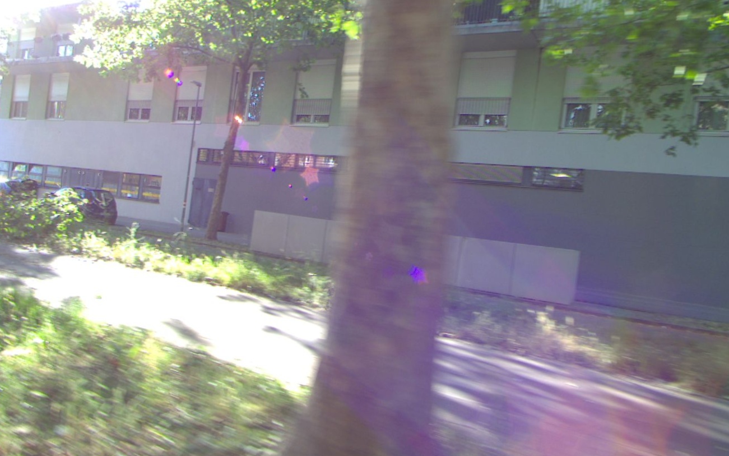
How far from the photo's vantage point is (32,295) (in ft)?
17.7

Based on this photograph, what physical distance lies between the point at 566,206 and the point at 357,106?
59.2ft

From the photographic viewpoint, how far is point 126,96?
1182 inches

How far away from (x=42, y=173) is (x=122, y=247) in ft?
93.3

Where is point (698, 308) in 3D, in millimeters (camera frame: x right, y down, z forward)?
(9512, 2205, 16247)

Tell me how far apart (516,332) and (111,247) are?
7.87 metres

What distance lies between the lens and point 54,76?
3347cm

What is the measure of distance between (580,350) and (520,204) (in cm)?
1405

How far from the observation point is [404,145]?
86.2 inches

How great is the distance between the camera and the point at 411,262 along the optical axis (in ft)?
7.35

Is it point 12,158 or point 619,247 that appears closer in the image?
point 619,247

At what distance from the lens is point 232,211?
2589cm

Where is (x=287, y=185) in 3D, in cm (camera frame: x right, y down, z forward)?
(-343, -183, 2445)

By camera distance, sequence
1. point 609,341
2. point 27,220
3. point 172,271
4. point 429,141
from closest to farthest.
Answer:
point 429,141
point 609,341
point 172,271
point 27,220

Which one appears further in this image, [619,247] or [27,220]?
[619,247]

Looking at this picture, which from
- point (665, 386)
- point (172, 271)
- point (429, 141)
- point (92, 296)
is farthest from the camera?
point (172, 271)

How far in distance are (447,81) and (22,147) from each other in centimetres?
3942

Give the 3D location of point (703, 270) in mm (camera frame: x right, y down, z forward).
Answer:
(10140, 1235, 17084)

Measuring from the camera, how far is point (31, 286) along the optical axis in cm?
664

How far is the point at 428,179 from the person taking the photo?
7.25ft

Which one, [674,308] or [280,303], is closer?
[280,303]

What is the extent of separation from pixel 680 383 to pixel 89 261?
350 inches

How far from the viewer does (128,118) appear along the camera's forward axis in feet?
98.6
